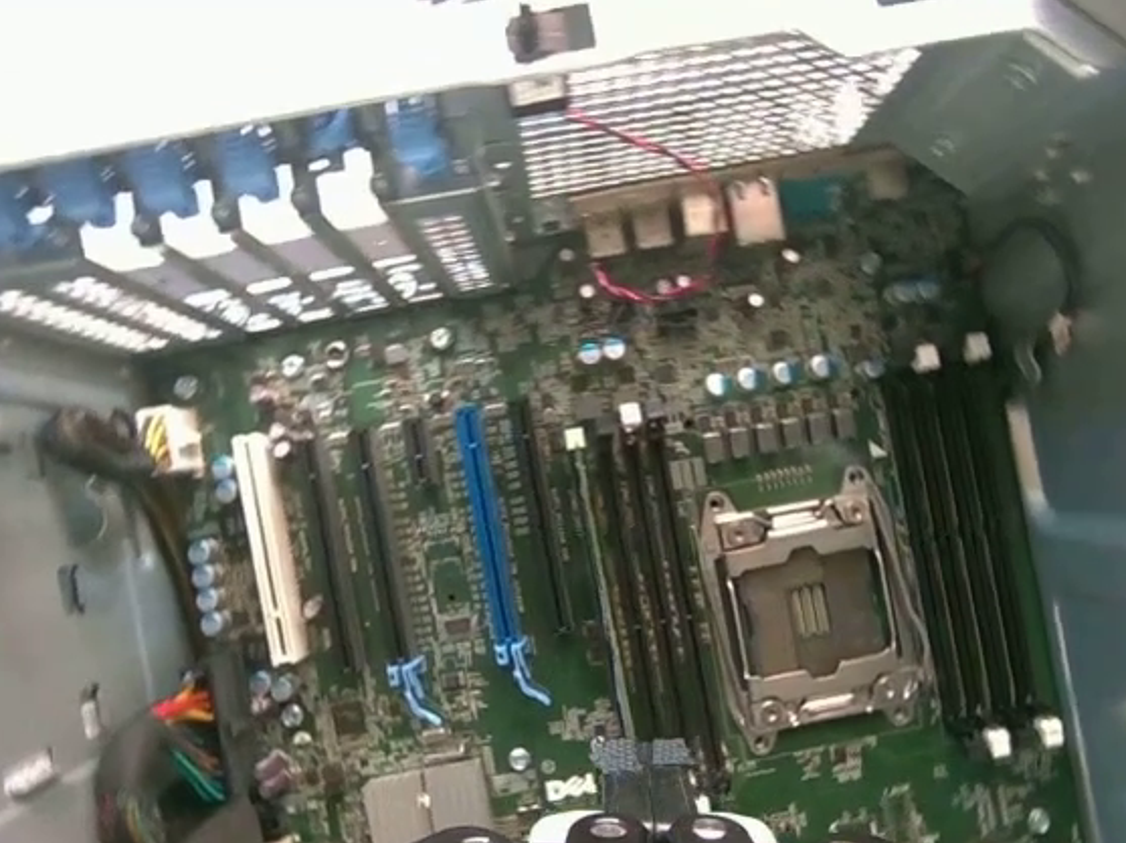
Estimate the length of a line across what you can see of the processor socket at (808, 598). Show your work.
Actual size ≈ 8.4 cm
Opposite edges: (789, 507), (834, 718)
Apparent size = √((834 − 789)² + (718 − 507)²) = 216 px
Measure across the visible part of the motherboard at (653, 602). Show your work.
Actual size ≈ 30.6 cm
Opposite edges: (252, 693), (1019, 521)
Apparent size = √((1019 − 252)² + (693 − 521)²) = 786 px
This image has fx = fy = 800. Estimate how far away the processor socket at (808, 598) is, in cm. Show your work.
Depth = focal length × actual size ÷ apparent size = 800 × 8.4 ÷ 216 = 31.1 cm
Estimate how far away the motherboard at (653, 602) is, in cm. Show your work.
Depth = focal length × actual size ÷ apparent size = 800 × 30.6 ÷ 786 = 31.1 cm
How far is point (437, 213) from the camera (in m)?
0.213
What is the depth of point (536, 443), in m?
0.302
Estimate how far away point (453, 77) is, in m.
0.161
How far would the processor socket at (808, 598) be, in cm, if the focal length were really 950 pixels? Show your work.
Depth = focal length × actual size ÷ apparent size = 950 × 8.4 ÷ 216 = 36.9 cm
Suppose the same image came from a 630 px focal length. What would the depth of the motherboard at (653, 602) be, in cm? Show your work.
Depth = focal length × actual size ÷ apparent size = 630 × 30.6 ÷ 786 = 24.5 cm
